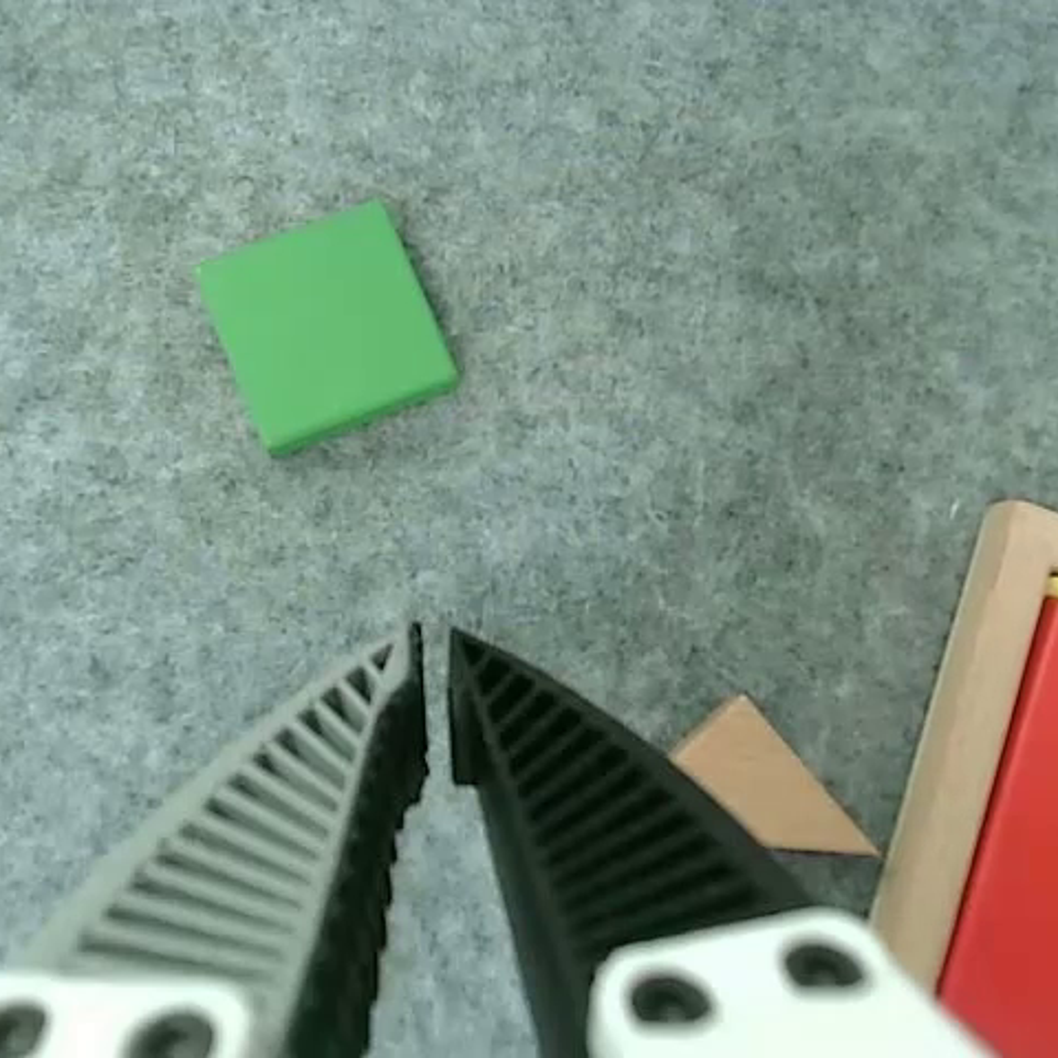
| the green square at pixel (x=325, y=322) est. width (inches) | 1.4 |
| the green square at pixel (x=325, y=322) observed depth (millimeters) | 172 |
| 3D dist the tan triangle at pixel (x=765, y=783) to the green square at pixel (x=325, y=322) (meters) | 0.108 |
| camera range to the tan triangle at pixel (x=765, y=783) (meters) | 0.167 |
